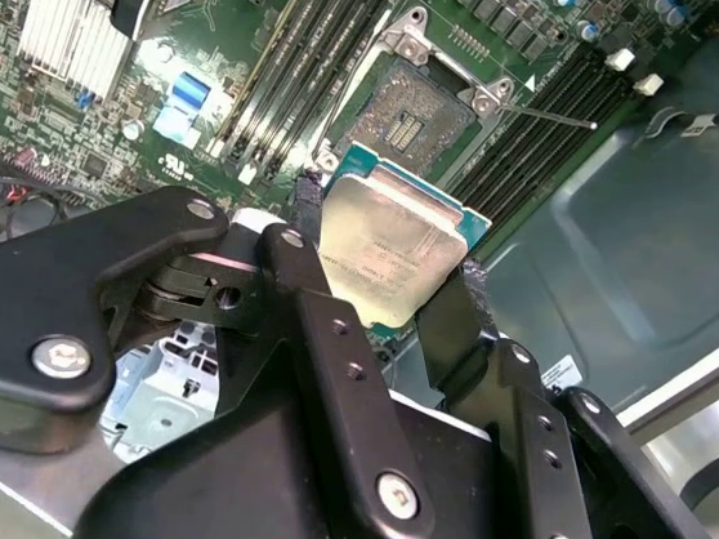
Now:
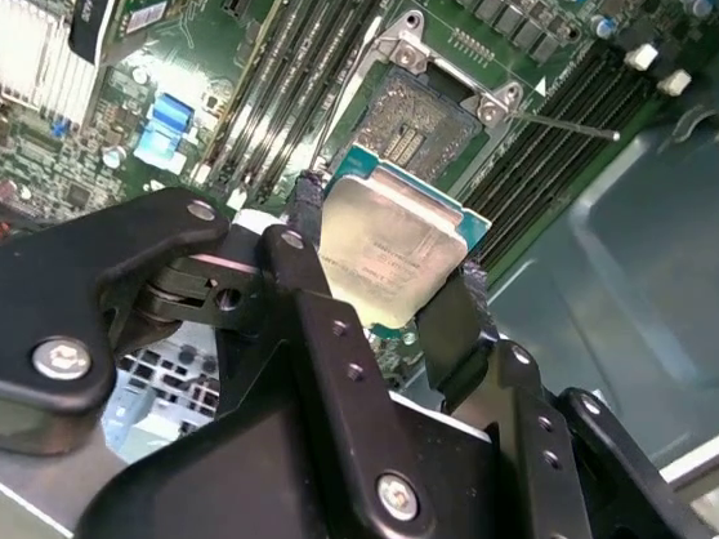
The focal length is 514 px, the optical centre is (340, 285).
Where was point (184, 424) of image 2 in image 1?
[189, 381]
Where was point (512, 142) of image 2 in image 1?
[502, 133]
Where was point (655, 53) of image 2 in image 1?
[632, 57]
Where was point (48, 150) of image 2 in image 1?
[70, 120]
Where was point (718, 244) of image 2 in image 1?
[679, 227]
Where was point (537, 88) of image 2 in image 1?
[527, 84]
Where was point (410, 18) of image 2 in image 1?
[415, 14]
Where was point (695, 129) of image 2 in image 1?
[665, 127]
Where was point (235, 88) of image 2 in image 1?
[251, 70]
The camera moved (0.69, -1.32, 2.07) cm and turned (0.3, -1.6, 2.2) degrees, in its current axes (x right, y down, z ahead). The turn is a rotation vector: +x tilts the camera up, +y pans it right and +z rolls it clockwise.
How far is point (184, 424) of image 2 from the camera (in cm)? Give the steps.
Same point in image 1: (189, 381)
Lens distortion: small
With the camera's turn undone = (189, 381) rotated by (-0.3, 1.6, -2.2) degrees = (208, 388)
Disparity in y = 388 - 424 = -36 px
Pixels from centre = 388 - 285 = 103 px
Depth = (focal length × move down - pixels from centre × move ahead) / disparity = (514 × (-1.32) - 103 × 2.07) / (-36) = (-678.48 - 213.21) / (-36) = -891.69 / (-36) = 24.8 cm
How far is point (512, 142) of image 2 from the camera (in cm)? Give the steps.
Same point in image 1: (502, 133)
Lens distortion: small
With the camera's turn undone = (502, 133) rotated by (-0.3, 1.6, -2.2) degrees = (512, 128)
Disparity in y = 128 - 142 = -14 px
Pixels from centre = 128 - 285 = -157 px
Depth = (focal length × move down - pixels from centre × move ahead) / disparity = (514 × (-1.32) - (-157) × 2.07) / (-14) = (-678.48 - (-324.99)) / (-14) = -353.49 / (-14) = 25.2 cm
